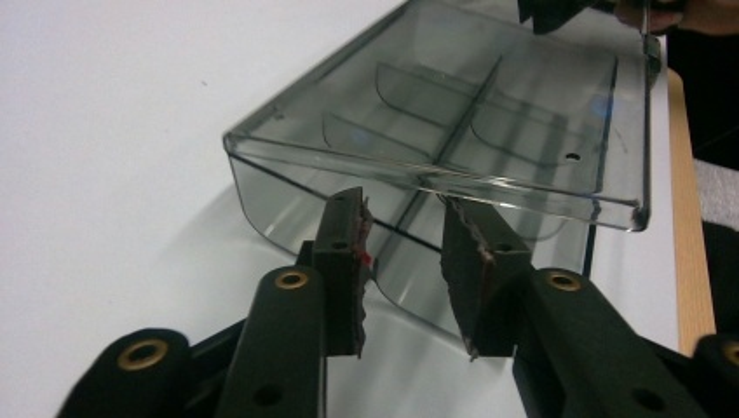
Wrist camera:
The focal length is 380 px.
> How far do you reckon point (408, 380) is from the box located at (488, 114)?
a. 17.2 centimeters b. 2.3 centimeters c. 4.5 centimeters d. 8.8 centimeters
a
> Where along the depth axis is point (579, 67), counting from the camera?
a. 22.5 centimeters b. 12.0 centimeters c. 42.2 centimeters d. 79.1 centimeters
a
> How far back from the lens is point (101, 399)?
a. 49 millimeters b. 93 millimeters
a
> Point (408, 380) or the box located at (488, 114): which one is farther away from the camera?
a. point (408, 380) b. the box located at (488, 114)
b
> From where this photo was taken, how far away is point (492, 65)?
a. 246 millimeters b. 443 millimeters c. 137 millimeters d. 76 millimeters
a
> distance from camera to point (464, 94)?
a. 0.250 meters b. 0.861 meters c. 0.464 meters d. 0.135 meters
a
